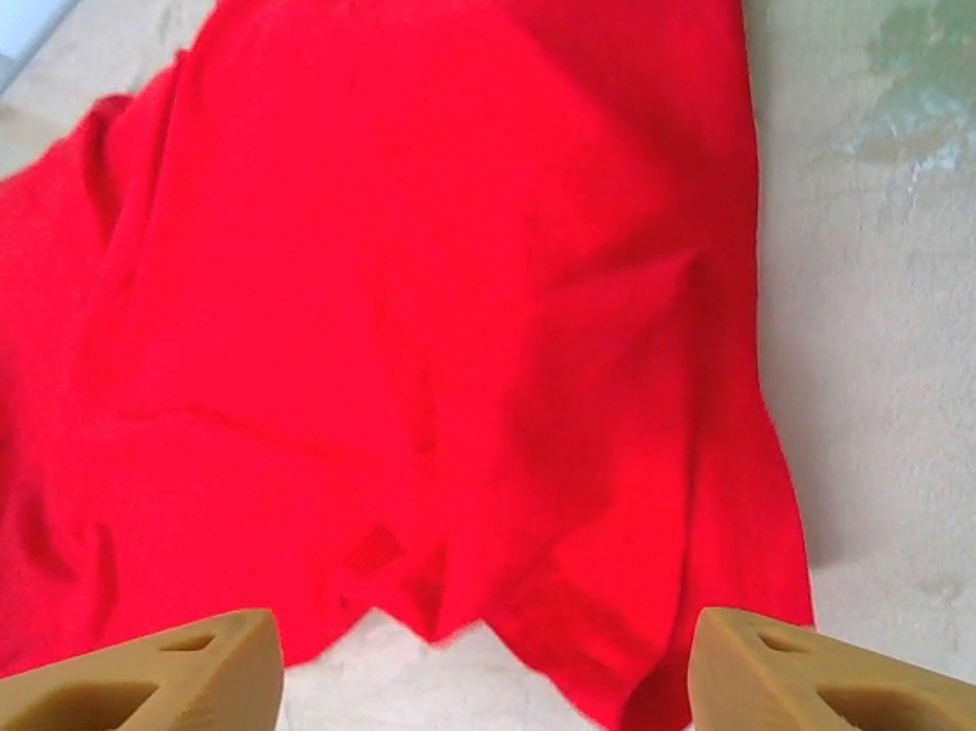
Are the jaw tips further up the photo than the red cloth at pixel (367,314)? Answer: No.
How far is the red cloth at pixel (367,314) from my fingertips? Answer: 212 mm.
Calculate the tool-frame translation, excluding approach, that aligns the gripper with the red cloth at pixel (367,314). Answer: 51 mm to the left / 28 mm down.
